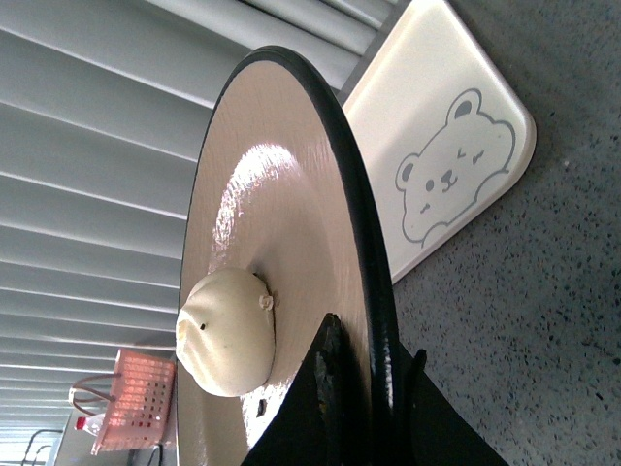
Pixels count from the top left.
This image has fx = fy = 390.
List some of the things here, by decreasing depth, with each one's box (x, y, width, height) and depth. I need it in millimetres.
- pink plastic basket: [70, 349, 105, 105]; 1064 mm
- white bear tray: [343, 0, 193, 283]; 301 mm
- white bun: [176, 268, 100, 129]; 153 mm

